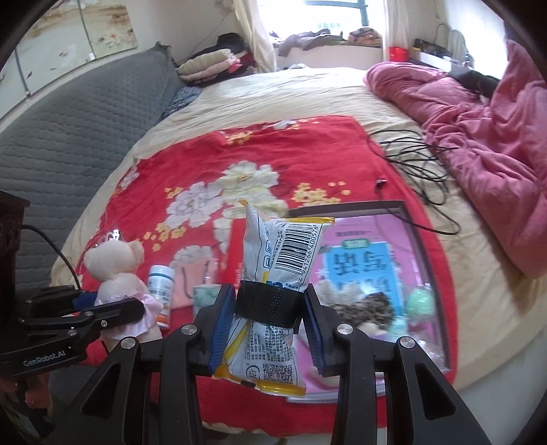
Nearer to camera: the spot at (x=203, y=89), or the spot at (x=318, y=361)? the spot at (x=318, y=361)
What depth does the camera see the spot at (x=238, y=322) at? ~10.0 centimetres
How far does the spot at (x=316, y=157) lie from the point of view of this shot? ~50.5 centimetres
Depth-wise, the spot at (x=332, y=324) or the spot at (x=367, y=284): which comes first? the spot at (x=332, y=324)
